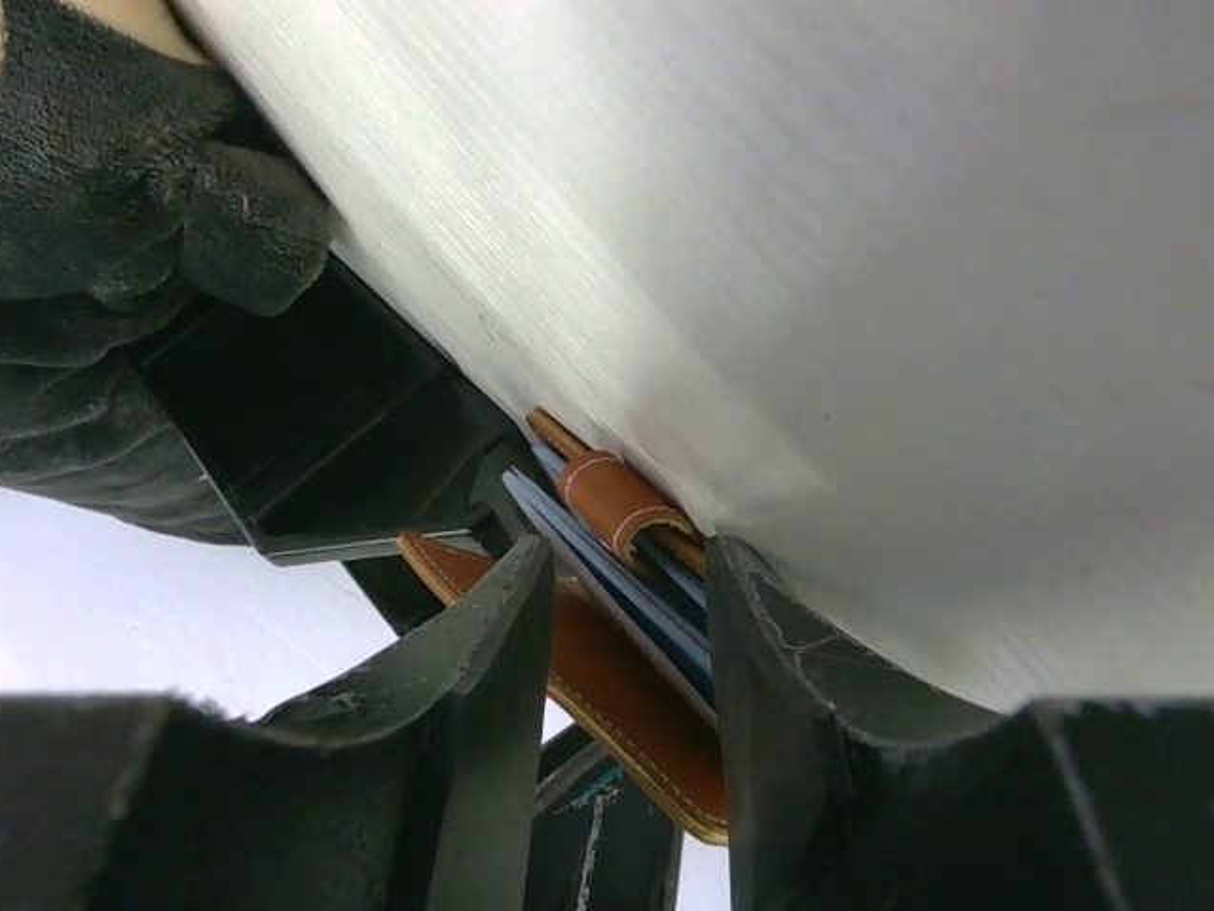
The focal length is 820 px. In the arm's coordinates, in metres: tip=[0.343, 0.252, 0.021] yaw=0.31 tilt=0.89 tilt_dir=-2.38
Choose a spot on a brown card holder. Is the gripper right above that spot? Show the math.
Brown card holder: pixel (613, 693)
Where the gripper would land: (671, 511)
Error right in the image: about 0.016 m, after correcting for the viewing angle (in raw pixels, the point is left of the landing spot)
Error up in the image: about -0.016 m
Image right, in the arm's axes = (cos(yaw), sin(yaw)) = (cos(0.31), sin(0.31)) = (0.952, 0.305)
Image up, in the arm's axes = (-sin(yaw), cos(yaw)) = (-0.305, 0.952)
Move = error right * image right + error up * image up = 0.016 * (0.952, 0.305) + (-0.016) * (-0.305, 0.952) = (0.020, -0.010) m
Goal = tip + move = (0.343, 0.252) + (0.020, -0.010) = (0.363, 0.242) m
Length of the move = sqrt(0.020^2 + (-0.010)^2) = 0.022 m
Lined up (within 0.02 m)? 0.022 >= 0.02, so no
